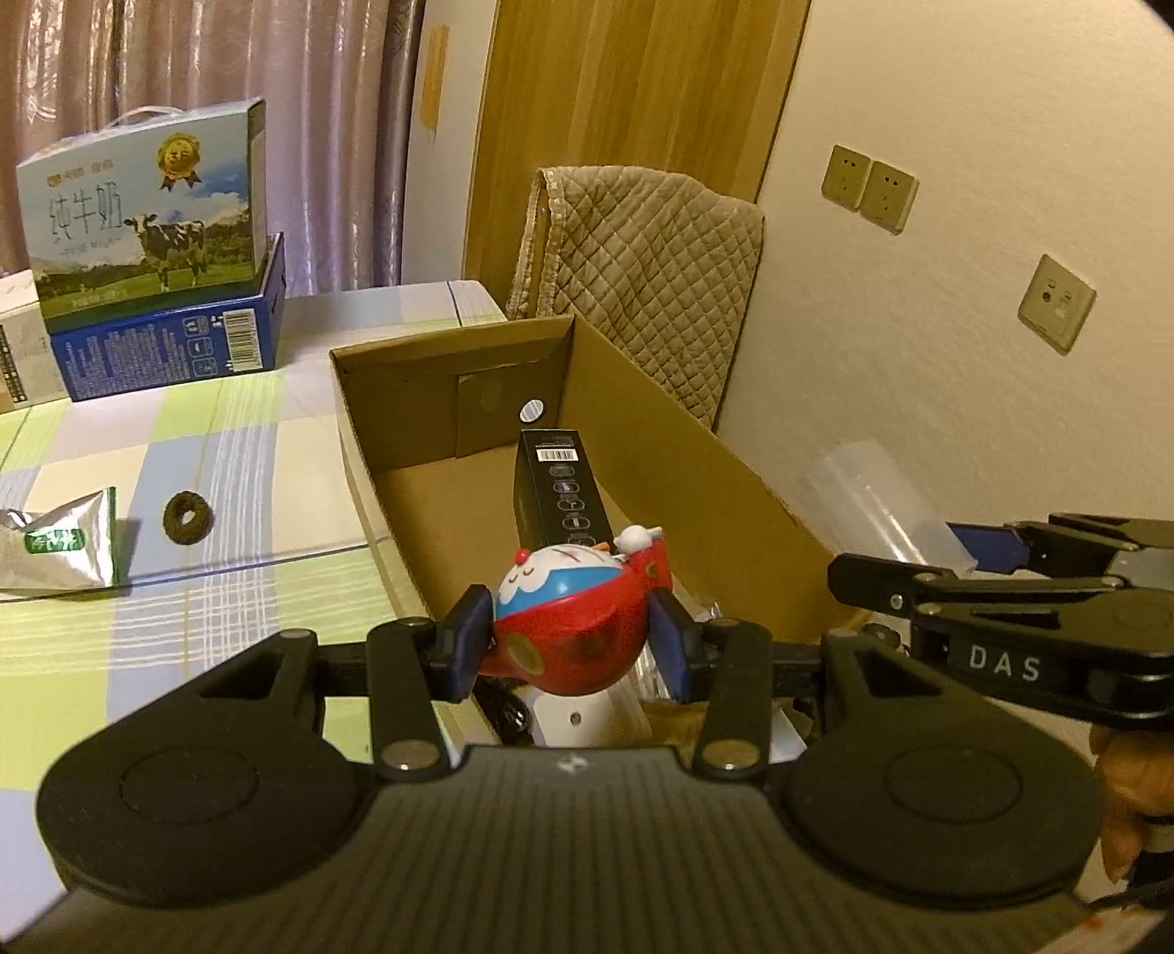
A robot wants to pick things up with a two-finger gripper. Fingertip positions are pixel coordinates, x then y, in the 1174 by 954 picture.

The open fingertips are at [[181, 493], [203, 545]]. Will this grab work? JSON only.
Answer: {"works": true}

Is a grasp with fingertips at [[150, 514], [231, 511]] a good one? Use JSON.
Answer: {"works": true}

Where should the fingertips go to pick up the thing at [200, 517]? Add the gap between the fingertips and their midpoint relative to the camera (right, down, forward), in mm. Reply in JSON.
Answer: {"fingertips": [[155, 538], [219, 503]], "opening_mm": 67, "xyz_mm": [-321, 46, 374]}

